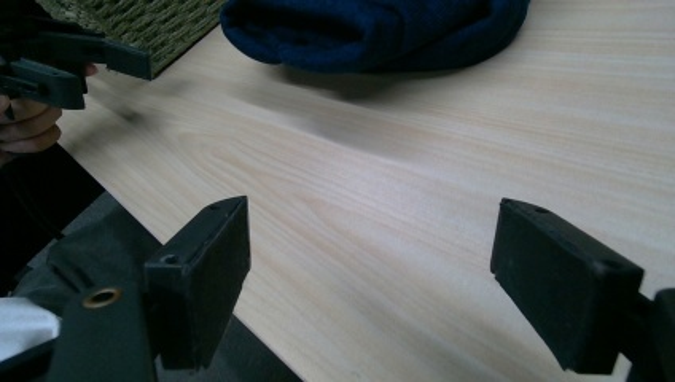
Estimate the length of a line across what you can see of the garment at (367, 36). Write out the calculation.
Physical size ≈ 19.7 cm
Opposite edges: (225, 36), (515, 36)
Size in the image = 515 - 225 = 290 px
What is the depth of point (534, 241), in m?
0.079
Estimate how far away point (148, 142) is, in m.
0.302
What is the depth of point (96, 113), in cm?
39.0
